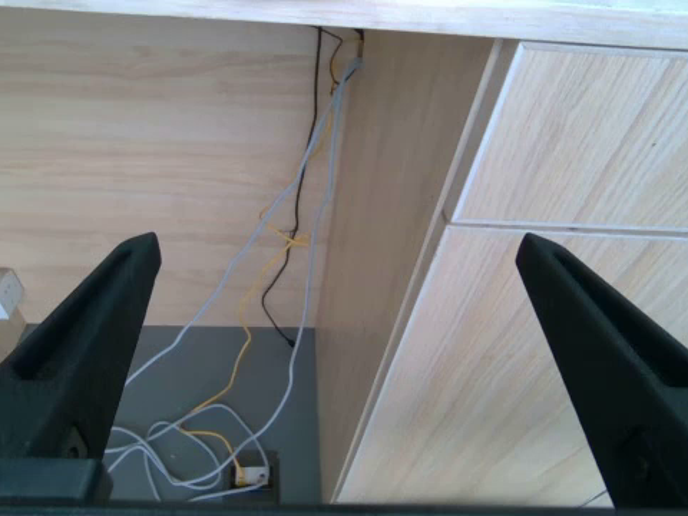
The point at 171,217: less than 57 centimetres from camera? Answer yes or no. no
Which sits closer to the camera, the point at 102,93 or the point at 258,220, in this frame? the point at 102,93
How far would I have to move to get from the point at 237,125 to the point at 102,93 in a straight line, in centimeters? 21.7 centimetres
The point at 151,357 is how far from the camera, in centimeters? 111.3 centimetres
depth from camera for the point at 237,125
Report lengths in centimeters. 81.7 centimetres
Say how far the point at 171,217 is from the point at 184,175. Report lengths in centimeters. 10.9 centimetres
